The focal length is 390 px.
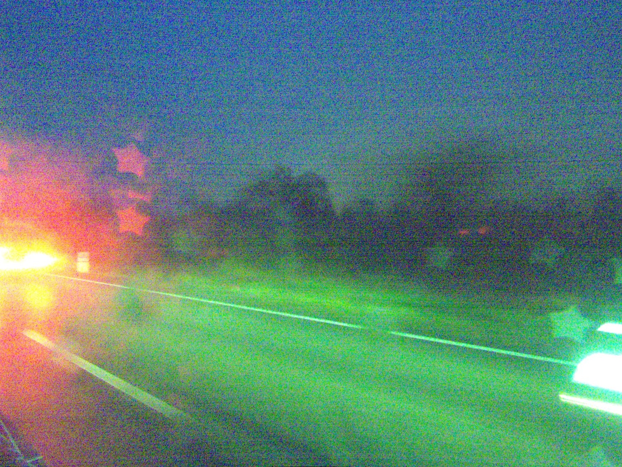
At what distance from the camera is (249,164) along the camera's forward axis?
15476 millimetres

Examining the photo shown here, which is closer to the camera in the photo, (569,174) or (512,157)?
(569,174)

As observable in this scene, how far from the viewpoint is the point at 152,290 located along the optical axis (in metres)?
11.6

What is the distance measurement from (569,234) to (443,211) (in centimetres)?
267

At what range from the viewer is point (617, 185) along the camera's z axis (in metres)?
7.31

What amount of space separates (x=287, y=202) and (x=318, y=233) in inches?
66.1

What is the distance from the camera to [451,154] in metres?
10.1

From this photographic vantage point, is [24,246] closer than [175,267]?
Yes

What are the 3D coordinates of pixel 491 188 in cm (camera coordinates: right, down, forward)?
(440, -106, 944)

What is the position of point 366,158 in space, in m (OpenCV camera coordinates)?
(1.71, -2.26, 12.04)

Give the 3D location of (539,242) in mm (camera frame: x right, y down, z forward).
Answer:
(4951, 193, 8418)

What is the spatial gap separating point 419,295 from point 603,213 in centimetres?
411

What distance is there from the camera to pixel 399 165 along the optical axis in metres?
10.5

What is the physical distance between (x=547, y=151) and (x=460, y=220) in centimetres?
231

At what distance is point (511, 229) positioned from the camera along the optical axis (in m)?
8.62

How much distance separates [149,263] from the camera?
1889cm

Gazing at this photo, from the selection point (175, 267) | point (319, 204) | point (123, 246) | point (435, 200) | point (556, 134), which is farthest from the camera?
point (123, 246)

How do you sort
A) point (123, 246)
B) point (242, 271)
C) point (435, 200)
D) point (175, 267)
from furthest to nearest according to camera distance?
point (123, 246) > point (175, 267) > point (242, 271) > point (435, 200)

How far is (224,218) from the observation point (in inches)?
602

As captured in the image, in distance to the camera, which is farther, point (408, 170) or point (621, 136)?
point (408, 170)

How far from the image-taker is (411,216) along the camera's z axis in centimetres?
1008

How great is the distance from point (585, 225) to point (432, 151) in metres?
3.81

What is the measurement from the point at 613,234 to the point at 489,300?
272cm
